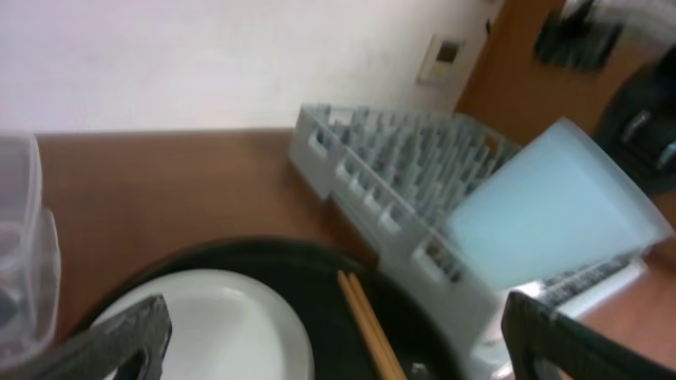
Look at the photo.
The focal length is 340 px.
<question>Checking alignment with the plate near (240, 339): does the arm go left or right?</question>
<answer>Confirmed: left.</answer>
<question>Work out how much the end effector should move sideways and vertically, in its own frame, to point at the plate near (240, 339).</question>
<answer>You'd move 4 inches to the left and 8 inches down.</answer>
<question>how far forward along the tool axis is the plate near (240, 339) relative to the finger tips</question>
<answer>Approx. 6 inches.</answer>
